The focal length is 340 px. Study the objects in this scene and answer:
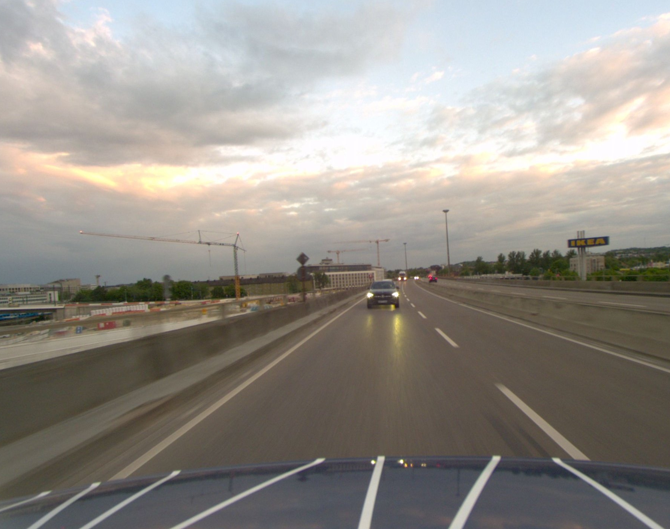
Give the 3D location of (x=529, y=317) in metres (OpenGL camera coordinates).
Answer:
(7.20, -1.93, -11.61)

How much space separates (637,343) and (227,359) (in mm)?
8635

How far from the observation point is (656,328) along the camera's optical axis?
20.0 ft

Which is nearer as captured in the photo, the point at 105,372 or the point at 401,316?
the point at 105,372

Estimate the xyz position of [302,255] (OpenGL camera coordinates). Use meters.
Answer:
(-1.23, 0.37, -14.75)

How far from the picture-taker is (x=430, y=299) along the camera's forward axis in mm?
26023

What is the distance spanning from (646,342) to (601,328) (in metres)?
1.64

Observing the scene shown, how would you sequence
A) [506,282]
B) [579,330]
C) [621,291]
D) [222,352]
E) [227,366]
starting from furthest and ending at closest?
[506,282], [621,291], [579,330], [222,352], [227,366]

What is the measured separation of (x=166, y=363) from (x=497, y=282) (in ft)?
157

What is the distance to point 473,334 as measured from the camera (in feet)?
30.6

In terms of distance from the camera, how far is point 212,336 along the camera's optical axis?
7.01m

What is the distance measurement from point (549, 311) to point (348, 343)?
715 cm

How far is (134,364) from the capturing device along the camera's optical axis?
4987 mm

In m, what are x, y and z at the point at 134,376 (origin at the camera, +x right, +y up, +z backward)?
(-2.64, -1.51, -4.92)

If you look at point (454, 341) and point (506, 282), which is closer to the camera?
point (454, 341)

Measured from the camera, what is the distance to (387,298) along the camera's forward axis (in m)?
19.9

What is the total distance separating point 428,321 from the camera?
1306 centimetres

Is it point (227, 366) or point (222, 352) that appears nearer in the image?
point (227, 366)

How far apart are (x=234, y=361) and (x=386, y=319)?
8.10 meters

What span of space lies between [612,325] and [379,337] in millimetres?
5972

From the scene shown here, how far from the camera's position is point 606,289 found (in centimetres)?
2103

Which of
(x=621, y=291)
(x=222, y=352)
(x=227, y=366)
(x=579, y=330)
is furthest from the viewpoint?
(x=621, y=291)

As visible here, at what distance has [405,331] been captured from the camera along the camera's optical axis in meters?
10.6
